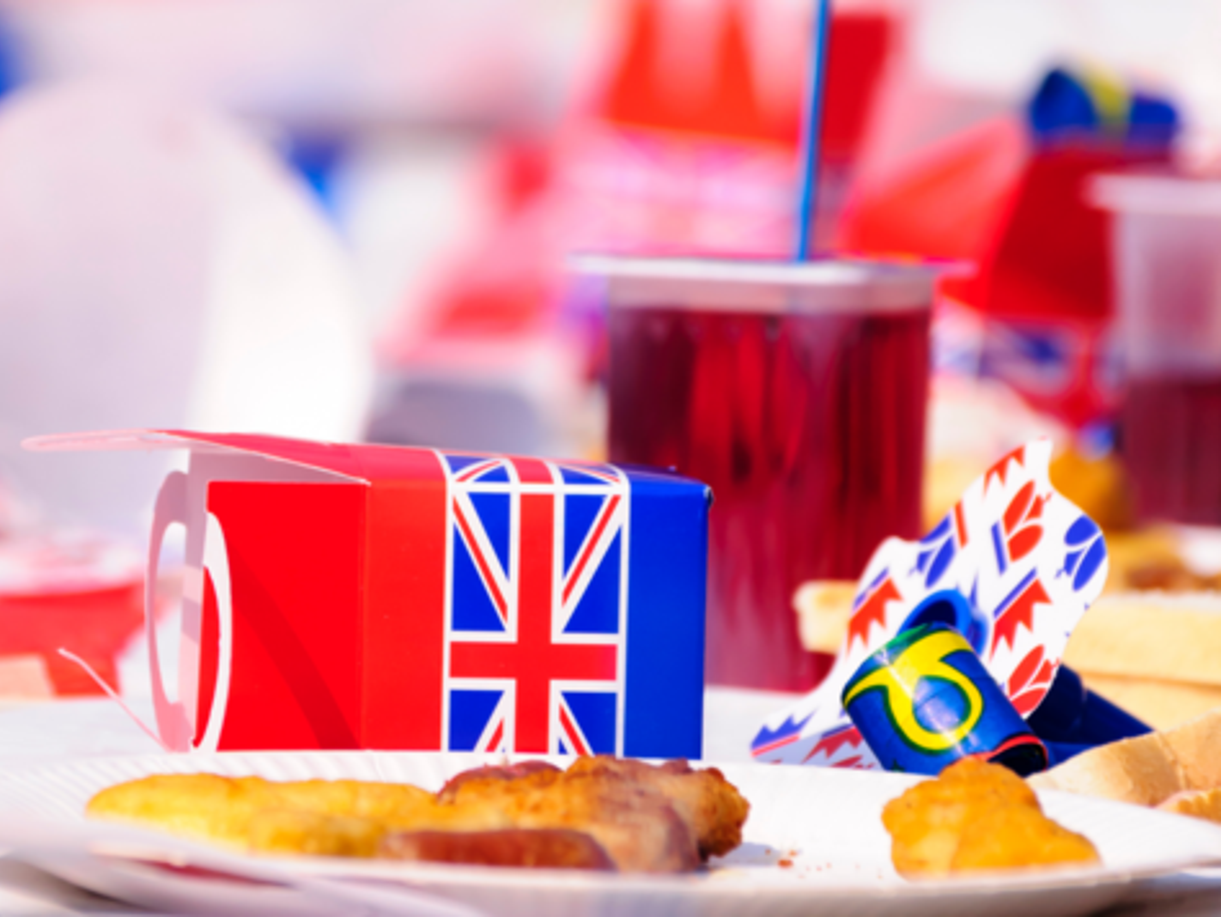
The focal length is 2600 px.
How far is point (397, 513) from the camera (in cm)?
46.0
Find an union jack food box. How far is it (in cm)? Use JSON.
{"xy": [426, 601], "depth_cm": 45.9}
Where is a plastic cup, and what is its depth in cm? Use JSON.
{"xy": [771, 423], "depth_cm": 55.1}
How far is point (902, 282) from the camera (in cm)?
55.8
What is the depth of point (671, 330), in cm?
55.3
